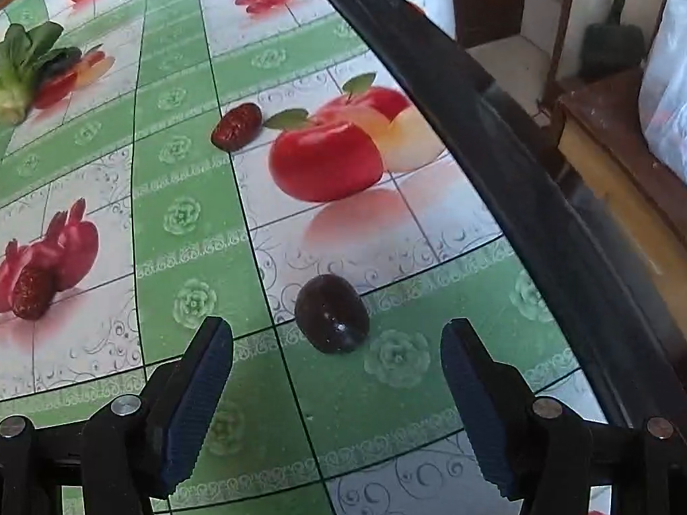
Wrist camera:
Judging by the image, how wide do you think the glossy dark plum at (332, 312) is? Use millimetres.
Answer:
24 mm
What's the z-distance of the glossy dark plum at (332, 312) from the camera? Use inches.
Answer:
5 in
